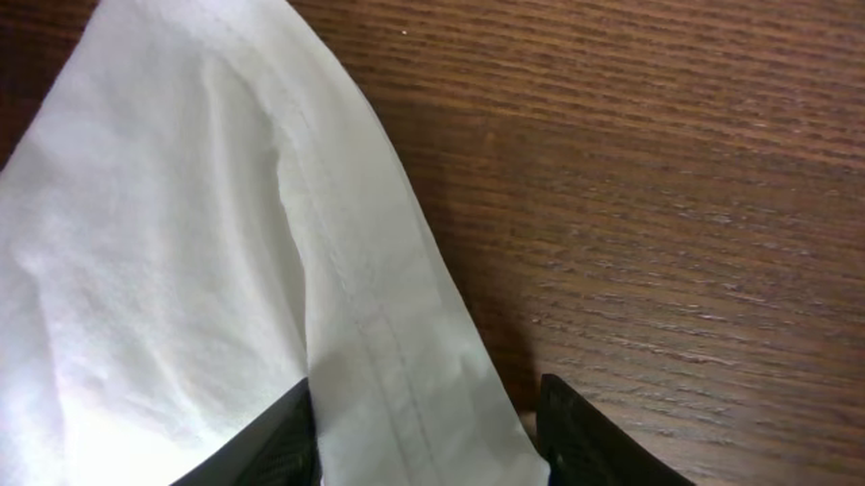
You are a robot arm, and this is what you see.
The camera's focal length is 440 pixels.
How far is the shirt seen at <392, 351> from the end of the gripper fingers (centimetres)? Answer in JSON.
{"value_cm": 1.3}

